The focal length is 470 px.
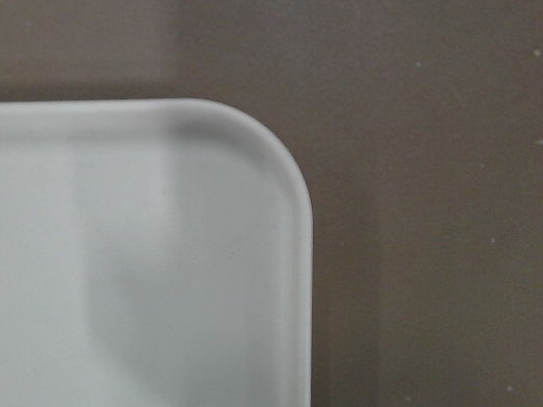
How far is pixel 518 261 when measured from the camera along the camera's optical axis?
14.4 cm

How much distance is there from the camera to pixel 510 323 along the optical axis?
0.481 ft

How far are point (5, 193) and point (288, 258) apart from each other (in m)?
0.092

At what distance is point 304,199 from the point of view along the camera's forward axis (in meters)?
0.141

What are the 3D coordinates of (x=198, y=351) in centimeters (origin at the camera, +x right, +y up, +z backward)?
(-2.3, -4.7, -15.2)

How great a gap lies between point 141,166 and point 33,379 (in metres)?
0.081

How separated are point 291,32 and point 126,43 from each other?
50mm

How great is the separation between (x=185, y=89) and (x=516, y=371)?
13.3cm

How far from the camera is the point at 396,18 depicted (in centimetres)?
13.6

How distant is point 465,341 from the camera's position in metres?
0.148

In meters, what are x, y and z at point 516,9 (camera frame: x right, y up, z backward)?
(0.068, 0.054, -0.134)

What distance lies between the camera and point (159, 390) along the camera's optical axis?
0.154m

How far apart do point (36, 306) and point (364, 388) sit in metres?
0.109

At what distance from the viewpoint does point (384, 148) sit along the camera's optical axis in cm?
14.1

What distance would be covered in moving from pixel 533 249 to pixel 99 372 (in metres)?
0.140

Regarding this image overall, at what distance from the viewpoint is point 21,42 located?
5.65 inches

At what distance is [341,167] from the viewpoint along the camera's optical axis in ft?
0.469

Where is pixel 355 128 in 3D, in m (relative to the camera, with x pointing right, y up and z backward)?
(0.025, 0.022, -0.141)
